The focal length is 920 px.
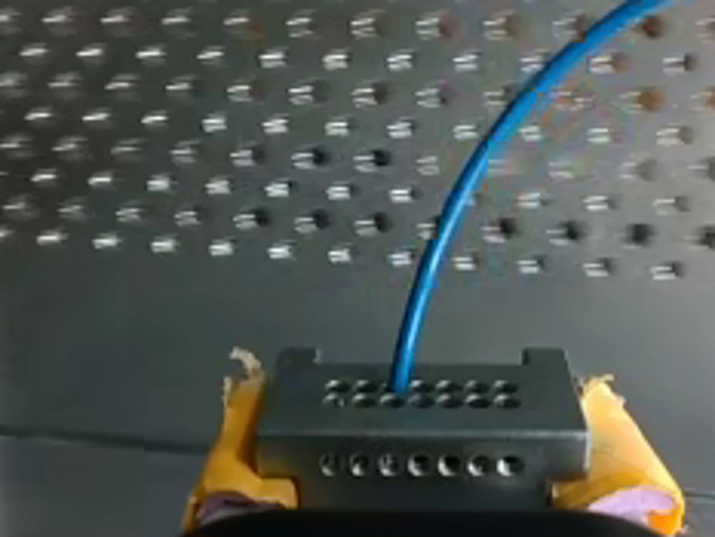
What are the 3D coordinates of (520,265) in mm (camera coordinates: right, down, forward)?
(50, -1, 281)

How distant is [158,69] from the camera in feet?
0.972

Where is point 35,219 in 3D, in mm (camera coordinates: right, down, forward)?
(-107, -16, 315)

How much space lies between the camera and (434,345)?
0.291 metres

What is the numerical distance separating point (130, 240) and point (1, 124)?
0.186 feet

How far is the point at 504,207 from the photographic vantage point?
279mm

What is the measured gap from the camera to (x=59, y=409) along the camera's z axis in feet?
1.069

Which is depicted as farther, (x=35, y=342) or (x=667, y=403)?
(x=35, y=342)

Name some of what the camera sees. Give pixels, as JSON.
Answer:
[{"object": "connector", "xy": [421, 428]}]

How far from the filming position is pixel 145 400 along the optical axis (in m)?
0.318

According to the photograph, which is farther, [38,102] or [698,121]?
[38,102]

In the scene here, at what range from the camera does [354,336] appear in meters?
0.297

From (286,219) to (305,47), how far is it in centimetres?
5.3

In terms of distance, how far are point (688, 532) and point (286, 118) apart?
7.08 inches

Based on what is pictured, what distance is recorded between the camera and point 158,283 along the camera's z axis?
309mm

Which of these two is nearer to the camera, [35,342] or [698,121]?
[698,121]

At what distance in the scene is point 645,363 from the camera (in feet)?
0.908
